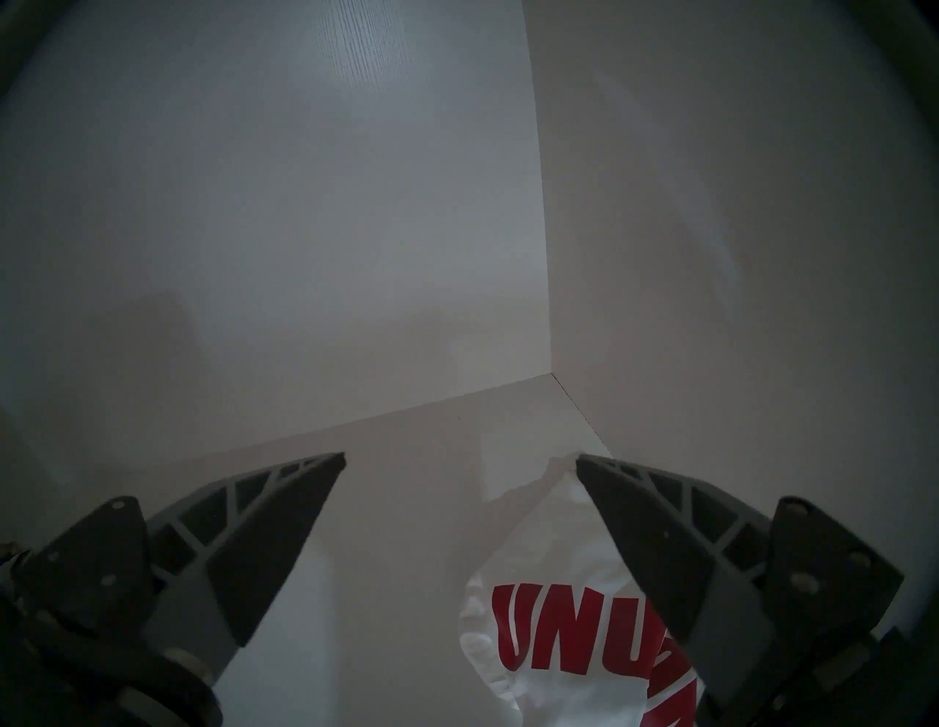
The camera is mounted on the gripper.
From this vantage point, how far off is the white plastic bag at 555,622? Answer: Depth: 21.3 cm.
